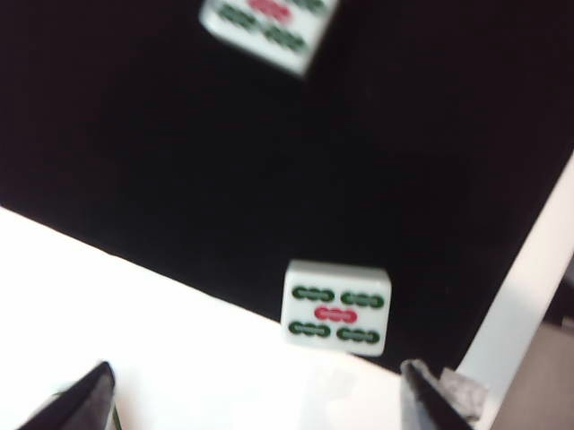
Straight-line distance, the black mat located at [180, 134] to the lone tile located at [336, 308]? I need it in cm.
approximately 10.5 cm
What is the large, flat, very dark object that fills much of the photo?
It appears to be a black mat.
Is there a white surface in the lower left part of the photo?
Yes, there is.
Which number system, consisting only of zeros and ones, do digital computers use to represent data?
The binary system.
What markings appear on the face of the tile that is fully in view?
It bears four green segmented bars, two above and two below, with one red bar in the middle.
